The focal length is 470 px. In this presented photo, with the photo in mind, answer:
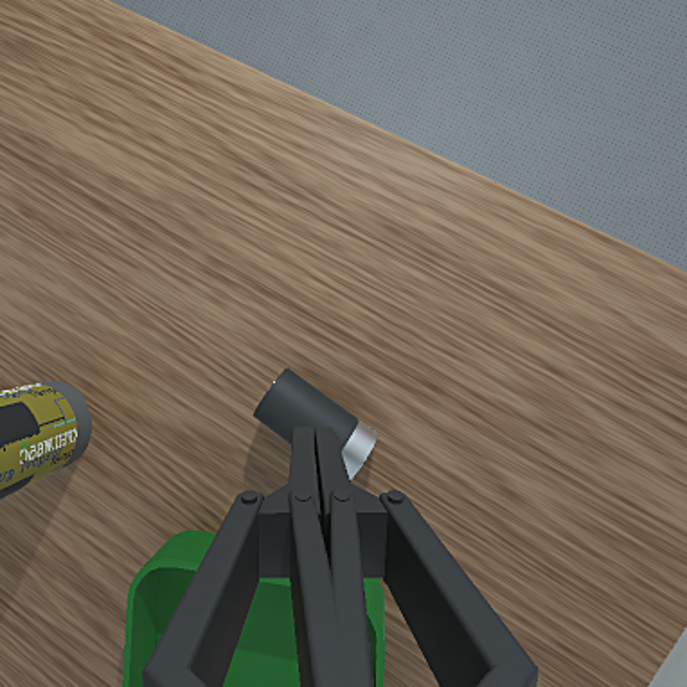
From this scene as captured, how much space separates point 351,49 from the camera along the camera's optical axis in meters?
0.872

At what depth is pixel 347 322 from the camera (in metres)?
0.273

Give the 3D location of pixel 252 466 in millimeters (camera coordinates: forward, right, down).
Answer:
(284, -57, 72)

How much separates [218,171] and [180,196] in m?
0.029

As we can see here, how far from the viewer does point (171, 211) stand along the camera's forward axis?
27.6 centimetres

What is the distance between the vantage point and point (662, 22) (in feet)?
2.729

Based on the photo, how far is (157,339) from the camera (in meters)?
0.283

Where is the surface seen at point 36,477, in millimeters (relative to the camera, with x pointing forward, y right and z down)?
(254, -175, 75)

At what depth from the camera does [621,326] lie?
0.860 ft

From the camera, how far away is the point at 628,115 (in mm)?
849

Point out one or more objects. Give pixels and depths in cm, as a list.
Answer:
- battery (313, 410): 24.8 cm

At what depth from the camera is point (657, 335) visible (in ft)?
0.857

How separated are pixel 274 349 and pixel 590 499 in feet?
0.608

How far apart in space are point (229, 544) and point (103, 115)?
283 millimetres
